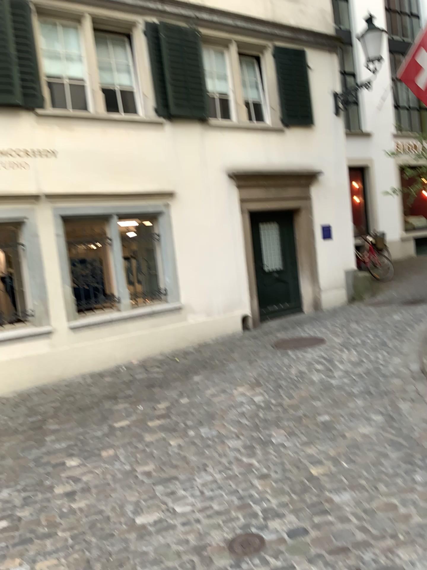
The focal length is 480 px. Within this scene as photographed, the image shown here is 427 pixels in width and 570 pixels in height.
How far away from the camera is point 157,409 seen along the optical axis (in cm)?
453

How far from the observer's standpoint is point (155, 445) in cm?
370

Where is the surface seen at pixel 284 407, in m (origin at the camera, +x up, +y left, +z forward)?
(-1.08, -0.61, 4.15)

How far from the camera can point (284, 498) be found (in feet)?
8.85

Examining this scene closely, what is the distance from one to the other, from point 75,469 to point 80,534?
0.87m

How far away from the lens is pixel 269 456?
10.7 ft

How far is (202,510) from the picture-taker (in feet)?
8.81

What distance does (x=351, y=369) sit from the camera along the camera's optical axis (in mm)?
4953

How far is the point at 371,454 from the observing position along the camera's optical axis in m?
3.12

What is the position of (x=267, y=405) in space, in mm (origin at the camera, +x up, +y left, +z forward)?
(-1093, -471, 4266)

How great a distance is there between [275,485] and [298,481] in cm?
14

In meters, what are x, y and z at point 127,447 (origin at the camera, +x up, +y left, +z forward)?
(-1.29, 0.69, 3.74)

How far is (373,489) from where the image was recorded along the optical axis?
271 centimetres

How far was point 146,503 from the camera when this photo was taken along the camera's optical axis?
2842 millimetres
